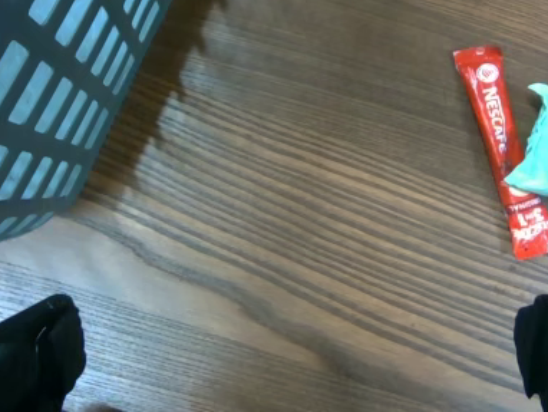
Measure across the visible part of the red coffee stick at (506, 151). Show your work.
Actual size: about 15.4 cm
Opposite edges: (472, 48), (541, 255)
Size in the image = sqrt((541 - 472)^2 + (255 - 48)^2) = 218 px
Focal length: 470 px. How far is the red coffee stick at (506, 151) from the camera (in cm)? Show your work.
Distance = focal length * actual size / size in the image = 470 * 15.4 / 218 = 33.2 cm
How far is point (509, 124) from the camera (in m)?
0.33
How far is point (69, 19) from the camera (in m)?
0.19
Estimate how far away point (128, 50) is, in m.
0.28
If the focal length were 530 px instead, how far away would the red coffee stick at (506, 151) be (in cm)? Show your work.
Distance = focal length * actual size / size in the image = 530 * 15.4 / 218 = 37.4 cm
